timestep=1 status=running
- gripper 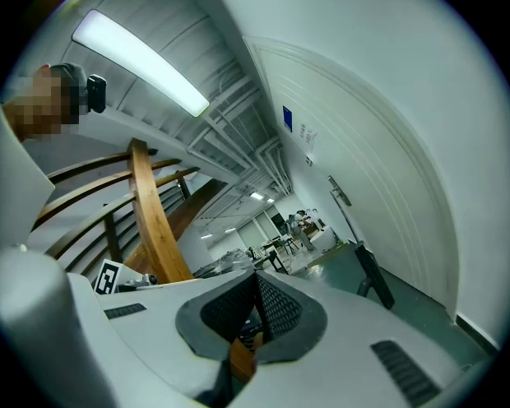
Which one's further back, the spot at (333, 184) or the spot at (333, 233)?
the spot at (333, 233)
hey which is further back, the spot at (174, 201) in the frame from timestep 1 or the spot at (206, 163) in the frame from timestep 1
the spot at (174, 201) in the frame from timestep 1
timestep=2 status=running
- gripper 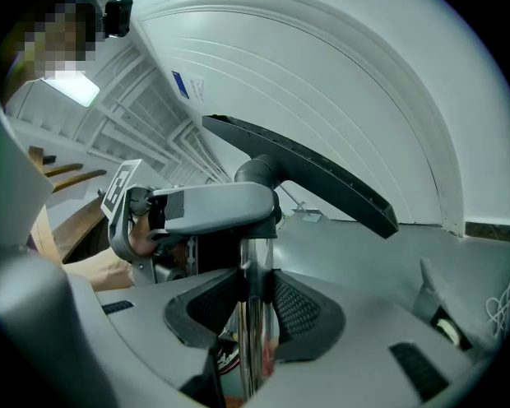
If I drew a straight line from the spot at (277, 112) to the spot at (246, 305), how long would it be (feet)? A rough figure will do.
approx. 2 feet
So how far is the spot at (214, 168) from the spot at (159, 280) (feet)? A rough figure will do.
approx. 13 feet
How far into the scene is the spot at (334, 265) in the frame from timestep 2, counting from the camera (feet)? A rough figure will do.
approx. 2 feet
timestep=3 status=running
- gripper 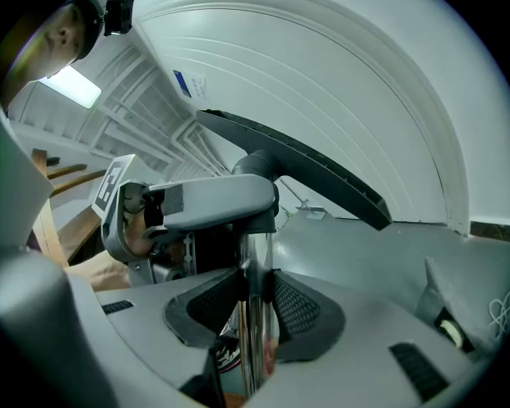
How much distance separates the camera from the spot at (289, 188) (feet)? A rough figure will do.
approx. 5 feet
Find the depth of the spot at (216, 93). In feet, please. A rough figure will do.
approx. 2 feet
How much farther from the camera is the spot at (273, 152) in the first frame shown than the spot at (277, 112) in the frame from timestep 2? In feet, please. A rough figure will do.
6 feet
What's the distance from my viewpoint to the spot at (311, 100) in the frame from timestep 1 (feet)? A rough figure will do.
approx. 2 feet
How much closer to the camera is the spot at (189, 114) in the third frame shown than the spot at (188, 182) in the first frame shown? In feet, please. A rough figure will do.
7 feet
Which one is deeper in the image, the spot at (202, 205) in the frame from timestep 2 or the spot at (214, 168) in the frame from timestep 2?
the spot at (214, 168) in the frame from timestep 2
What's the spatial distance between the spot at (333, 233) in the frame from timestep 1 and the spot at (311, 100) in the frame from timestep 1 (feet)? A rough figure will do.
approx. 11 feet
